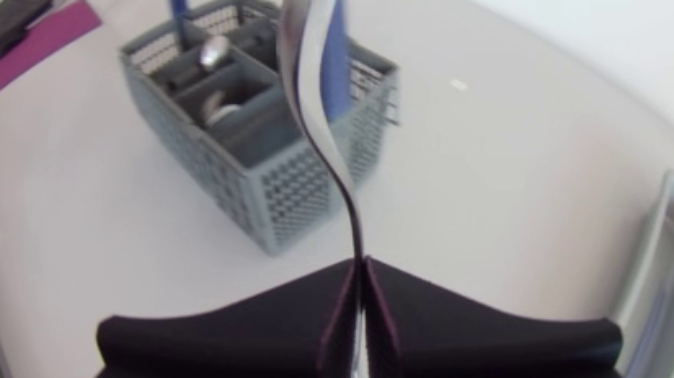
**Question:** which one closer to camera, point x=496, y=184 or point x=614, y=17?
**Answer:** point x=496, y=184

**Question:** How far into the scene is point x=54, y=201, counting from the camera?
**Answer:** 0.33 metres

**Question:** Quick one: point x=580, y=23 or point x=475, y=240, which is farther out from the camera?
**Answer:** point x=580, y=23

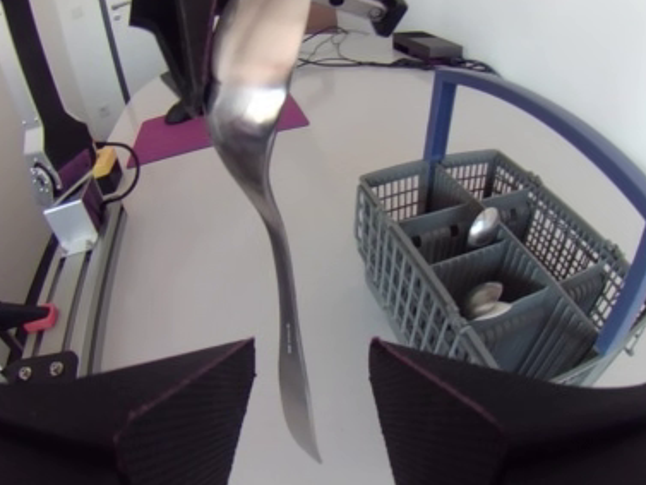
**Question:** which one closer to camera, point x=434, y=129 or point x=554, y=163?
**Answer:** point x=434, y=129

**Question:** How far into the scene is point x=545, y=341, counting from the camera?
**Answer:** 0.23 metres

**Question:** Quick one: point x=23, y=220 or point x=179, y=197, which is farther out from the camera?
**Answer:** point x=23, y=220

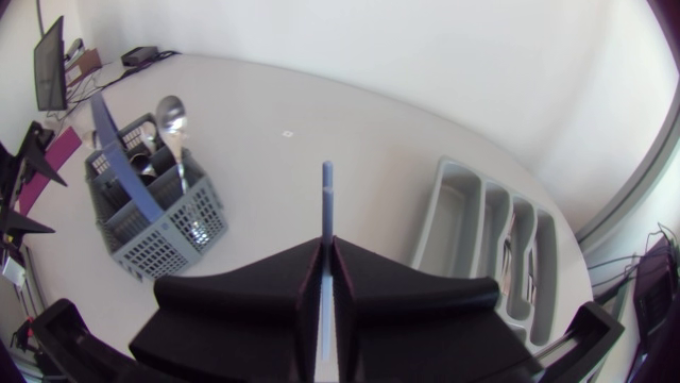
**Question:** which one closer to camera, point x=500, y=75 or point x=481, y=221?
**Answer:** point x=481, y=221

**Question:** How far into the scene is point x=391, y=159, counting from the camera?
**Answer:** 0.45 metres

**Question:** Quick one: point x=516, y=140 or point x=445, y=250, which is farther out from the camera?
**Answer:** point x=516, y=140

